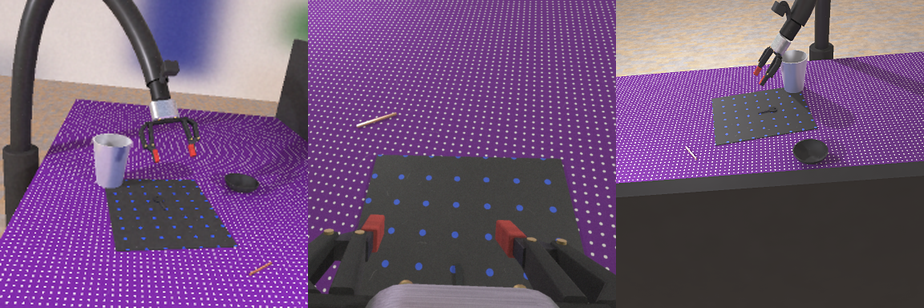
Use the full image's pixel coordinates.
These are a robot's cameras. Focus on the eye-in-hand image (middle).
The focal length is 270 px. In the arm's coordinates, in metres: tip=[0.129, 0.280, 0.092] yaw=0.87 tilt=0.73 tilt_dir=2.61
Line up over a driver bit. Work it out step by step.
Driver bit: pixel (376, 120)
Spot straight below the gripper: (447, 273)
Offset right in the image ≈ -0.100 m
Offset up in the image ≈ 0.214 m
Image right, in the arm's axes = (cos(yaw), sin(yaw)) = (cos(0.87), sin(0.87)) = (0.645, 0.764)
Image up, in the arm's axes = (-sin(yaw), cos(yaw)) = (-0.764, 0.645)
Move = offset right × image right + offset up × image up = -0.100 × (0.645, 0.764) + 0.214 × (-0.764, 0.645) = (-0.228, 0.062) m
Target = tip + move = (0.129, 0.280) + (-0.228, 0.062) = (-0.099, 0.342) m
Distance to move = √((-0.228)² + 0.062²) = 0.236 m
Already lined up (within 0.02 m)? 0.236 ≥ 0.02, so no
